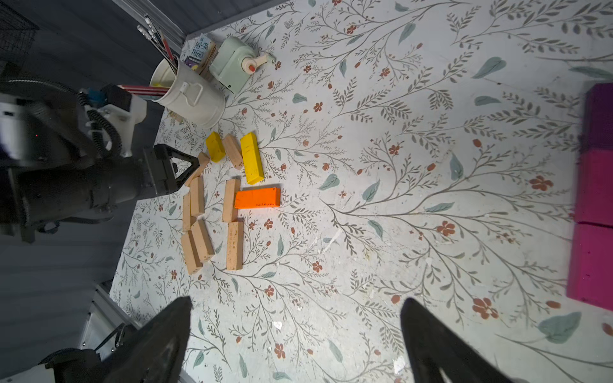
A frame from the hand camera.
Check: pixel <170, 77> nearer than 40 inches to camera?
Yes
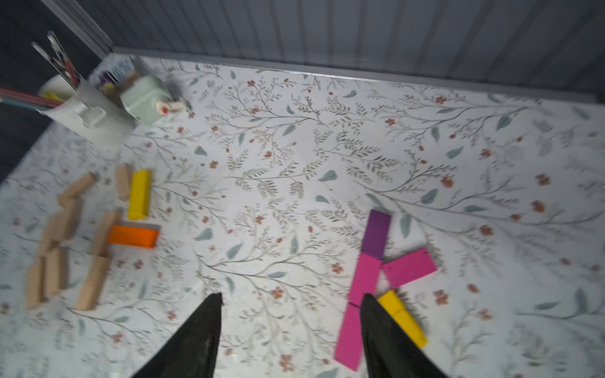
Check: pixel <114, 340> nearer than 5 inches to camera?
No
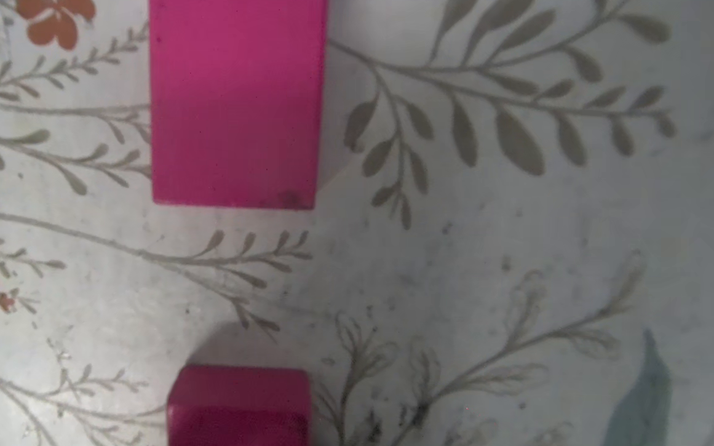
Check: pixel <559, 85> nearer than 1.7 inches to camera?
No
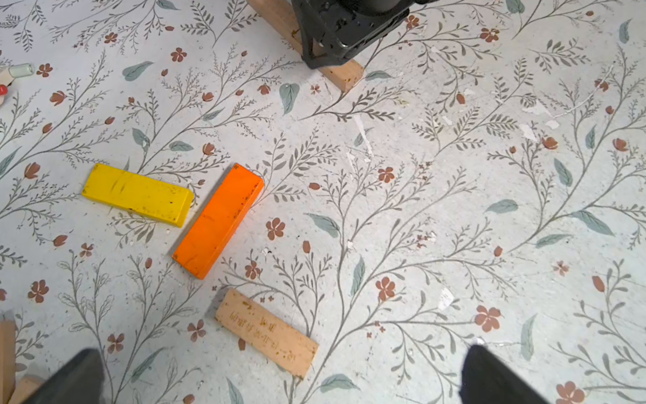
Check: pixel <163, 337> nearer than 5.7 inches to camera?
No
